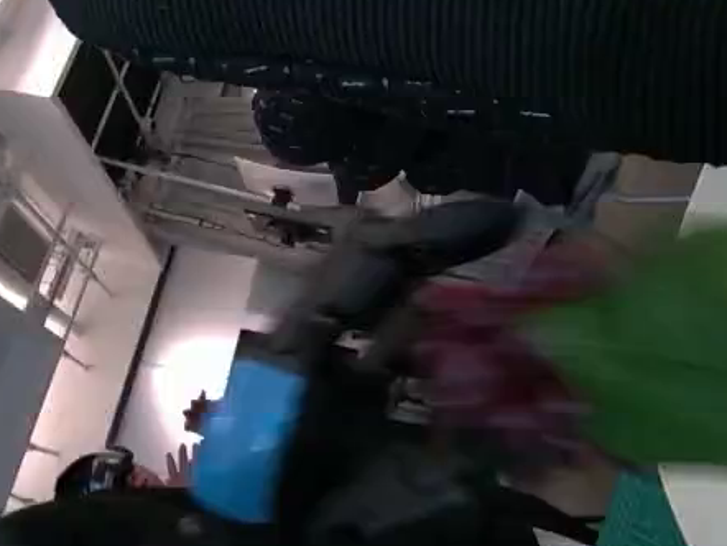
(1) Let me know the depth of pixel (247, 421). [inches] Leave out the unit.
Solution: 6.3
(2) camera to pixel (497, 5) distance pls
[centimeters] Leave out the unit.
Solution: 8.9
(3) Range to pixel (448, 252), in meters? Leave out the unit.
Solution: 0.195
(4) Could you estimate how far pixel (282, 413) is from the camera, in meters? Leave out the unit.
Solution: 0.162
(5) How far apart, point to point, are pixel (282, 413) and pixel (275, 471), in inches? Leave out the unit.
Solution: 0.5
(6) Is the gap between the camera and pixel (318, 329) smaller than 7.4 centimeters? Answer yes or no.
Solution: No
